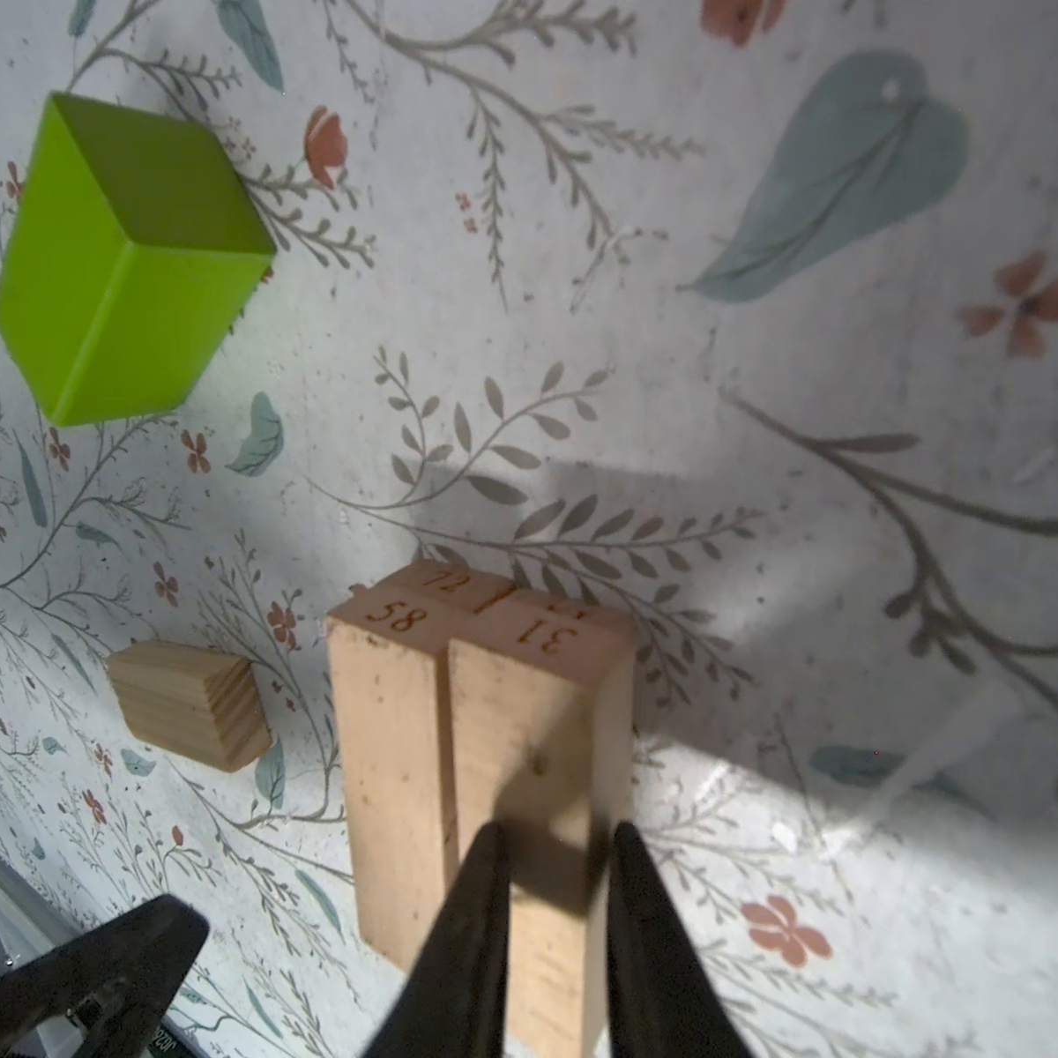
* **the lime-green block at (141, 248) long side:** 0.065 m
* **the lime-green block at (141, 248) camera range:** 0.103 m
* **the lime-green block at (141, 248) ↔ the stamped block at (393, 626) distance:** 0.075 m
